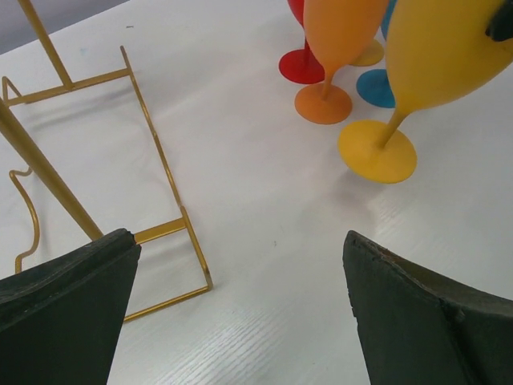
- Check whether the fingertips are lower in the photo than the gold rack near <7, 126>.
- Yes.
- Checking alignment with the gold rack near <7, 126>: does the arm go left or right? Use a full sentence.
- The gold rack near <7, 126> is positioned to the gripper's left.
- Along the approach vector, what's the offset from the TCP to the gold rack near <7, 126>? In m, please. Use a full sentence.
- Ignoring sideways offset, the gold rack near <7, 126> is ahead of the fingertips along the gripper's axis by 0.051 meters.
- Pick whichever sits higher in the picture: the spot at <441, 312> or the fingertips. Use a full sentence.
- In the picture, the fingertips appear higher than the spot at <441, 312>.
